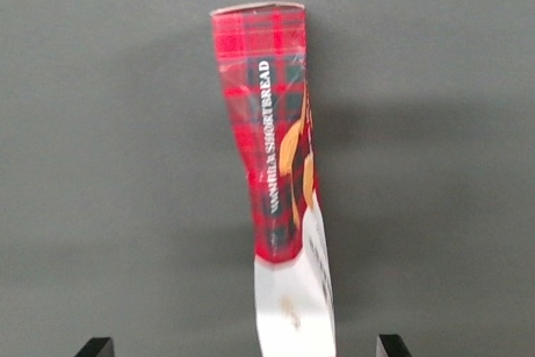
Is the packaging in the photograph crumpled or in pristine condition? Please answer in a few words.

Somewhat crumpled.

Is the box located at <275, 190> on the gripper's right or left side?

Right.

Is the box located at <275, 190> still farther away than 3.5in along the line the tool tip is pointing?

No.

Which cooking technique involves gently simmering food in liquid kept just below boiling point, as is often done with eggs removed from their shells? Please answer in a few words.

Poaching

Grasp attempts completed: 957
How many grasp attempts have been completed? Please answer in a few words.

957 grasp attempts

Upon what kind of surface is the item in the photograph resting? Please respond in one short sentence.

It is resting on a plain grey surface.

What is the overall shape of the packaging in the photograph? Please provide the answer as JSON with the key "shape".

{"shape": "long and narrow"}

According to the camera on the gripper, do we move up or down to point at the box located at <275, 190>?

Up.

